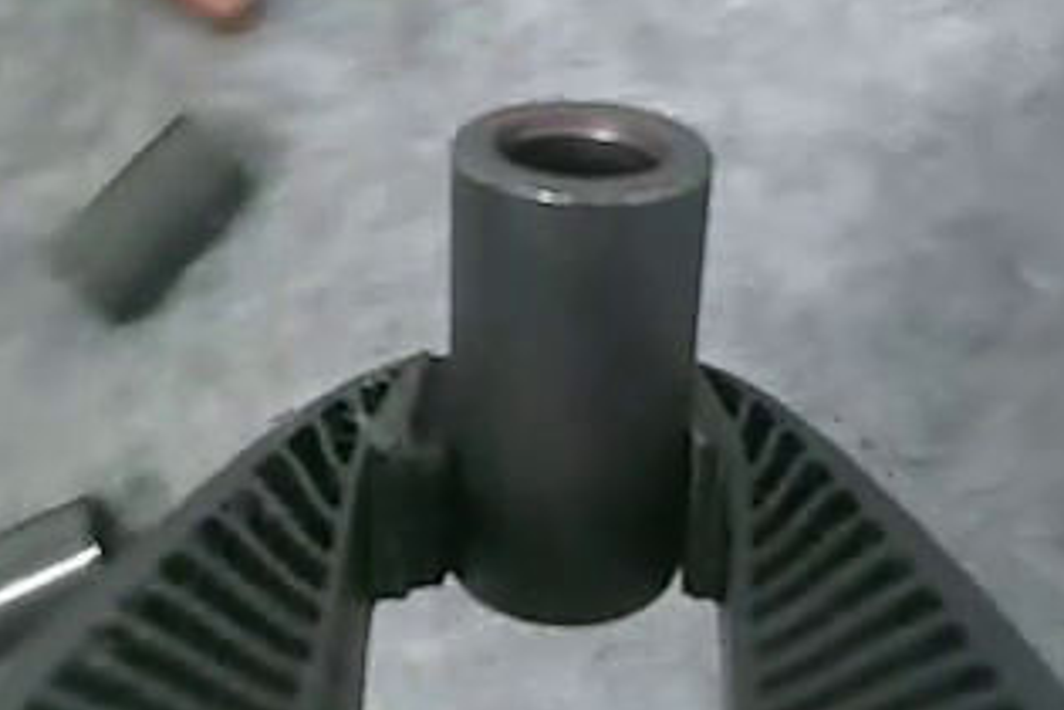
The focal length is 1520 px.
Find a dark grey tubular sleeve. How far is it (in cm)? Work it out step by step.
Position in the image: (582, 319)
Opposite edges: (572, 624), (582, 103)
Span in pixels = sqrt((582 - 572)^2 + (624 - 103)^2) = 521 px
Physical span: about 4.3 cm
Depth = focal length * physical span / span in pixels = 1520 * 4.3 / 521 = 12.5 cm
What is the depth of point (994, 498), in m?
0.23
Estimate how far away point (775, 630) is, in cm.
9.9
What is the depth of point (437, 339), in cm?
25.1
